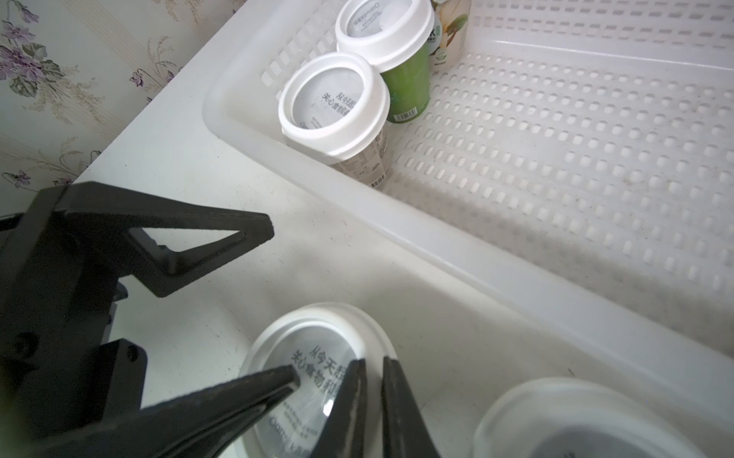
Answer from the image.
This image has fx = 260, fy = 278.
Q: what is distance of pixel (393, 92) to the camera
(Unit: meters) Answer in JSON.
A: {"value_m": 0.206}
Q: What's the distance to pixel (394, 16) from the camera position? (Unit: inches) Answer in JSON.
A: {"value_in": 7.3}
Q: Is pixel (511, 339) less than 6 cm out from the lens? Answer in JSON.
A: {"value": false}
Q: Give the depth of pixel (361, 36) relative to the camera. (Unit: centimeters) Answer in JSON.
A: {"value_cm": 18.8}
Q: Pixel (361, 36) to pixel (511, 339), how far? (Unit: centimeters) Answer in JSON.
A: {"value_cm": 21.7}
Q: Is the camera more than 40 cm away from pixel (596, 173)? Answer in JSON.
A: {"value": false}
